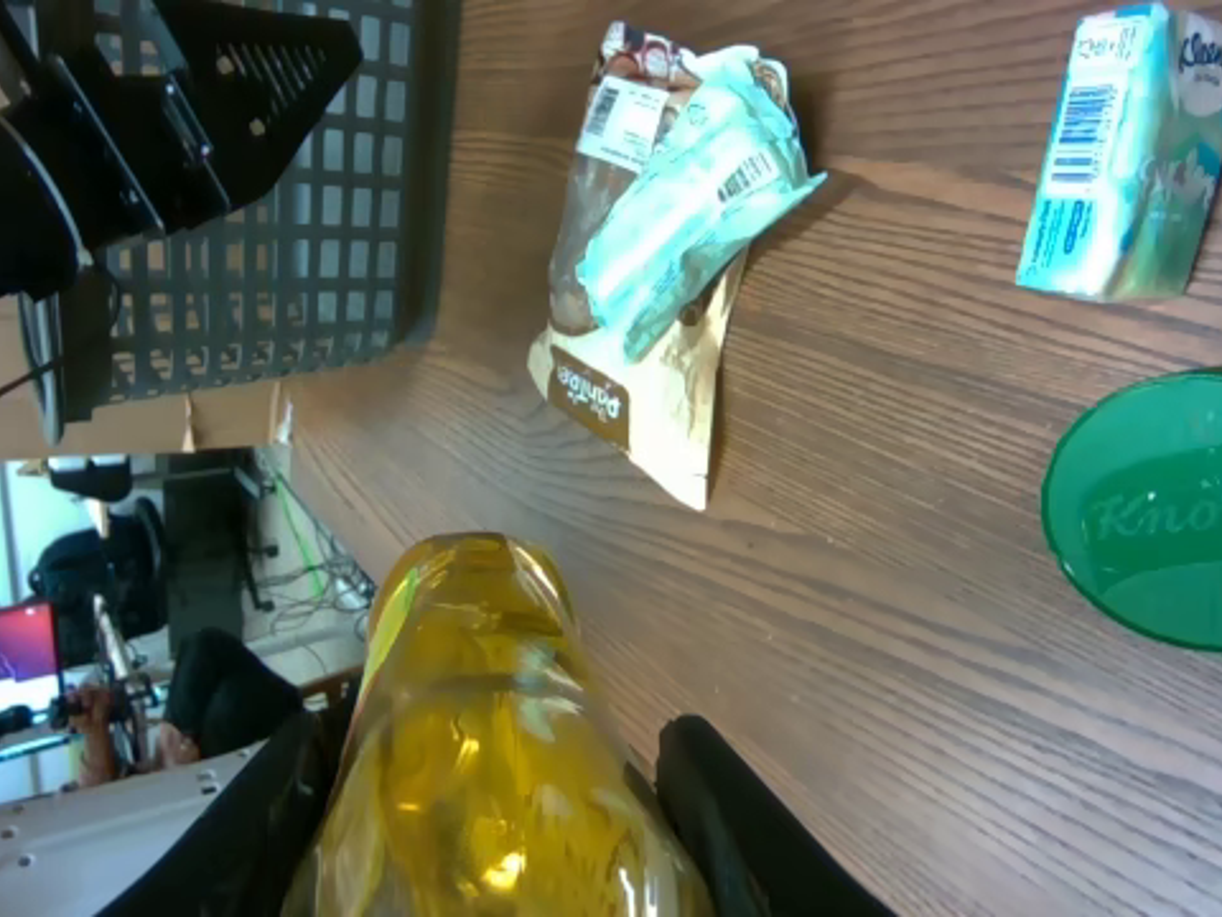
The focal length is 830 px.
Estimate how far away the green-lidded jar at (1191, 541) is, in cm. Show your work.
Real size ≈ 6.3 cm
Endpoints: (1191, 373), (1191, 645)
Size in the image = 645 - 373 = 272 px
Distance = focal length · real size / size in the image = 830 · 6.3 / 272 = 19.2 cm
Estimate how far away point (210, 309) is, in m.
0.531
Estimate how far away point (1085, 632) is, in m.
0.285
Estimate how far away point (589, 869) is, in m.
0.072
